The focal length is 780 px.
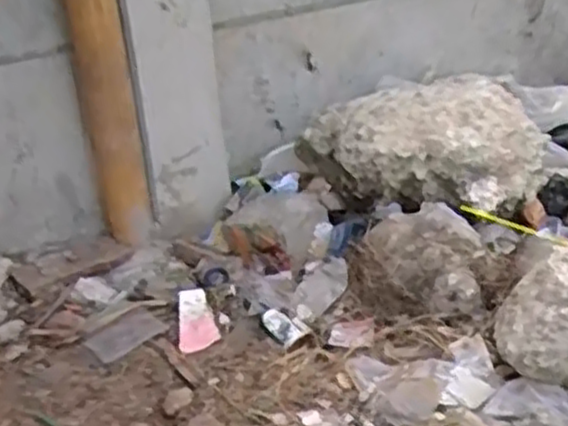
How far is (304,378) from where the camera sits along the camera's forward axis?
48.84 inches

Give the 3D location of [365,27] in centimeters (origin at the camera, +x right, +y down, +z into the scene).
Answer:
(17.5, -39.9, 167.6)

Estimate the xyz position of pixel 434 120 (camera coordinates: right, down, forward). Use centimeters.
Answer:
(27.9, -17.2, 144.5)

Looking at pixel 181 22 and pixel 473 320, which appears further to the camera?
pixel 181 22

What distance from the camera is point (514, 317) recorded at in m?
1.208

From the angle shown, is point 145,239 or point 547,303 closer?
point 547,303

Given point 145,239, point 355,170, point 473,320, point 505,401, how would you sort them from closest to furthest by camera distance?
point 505,401 → point 473,320 → point 355,170 → point 145,239

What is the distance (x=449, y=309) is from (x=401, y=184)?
281 millimetres

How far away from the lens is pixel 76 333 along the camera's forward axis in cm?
133.2

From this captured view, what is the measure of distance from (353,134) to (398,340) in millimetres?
408

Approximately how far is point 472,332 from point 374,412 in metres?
0.231

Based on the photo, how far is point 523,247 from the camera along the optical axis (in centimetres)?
139.4

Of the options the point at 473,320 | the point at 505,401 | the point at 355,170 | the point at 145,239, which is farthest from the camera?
the point at 145,239

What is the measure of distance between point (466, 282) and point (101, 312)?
0.638 metres

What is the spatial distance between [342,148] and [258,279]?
29.4cm

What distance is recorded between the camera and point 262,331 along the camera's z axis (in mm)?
1355

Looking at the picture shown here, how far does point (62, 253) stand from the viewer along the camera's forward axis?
5.052 feet

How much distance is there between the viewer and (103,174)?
1.486 m

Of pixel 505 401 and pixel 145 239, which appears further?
pixel 145 239

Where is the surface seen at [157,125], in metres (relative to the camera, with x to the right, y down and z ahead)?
(-0.243, -0.168, 1.508)

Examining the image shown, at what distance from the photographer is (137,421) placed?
1203 millimetres

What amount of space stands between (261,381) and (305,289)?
23.1 centimetres

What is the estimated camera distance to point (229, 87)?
61.42 inches
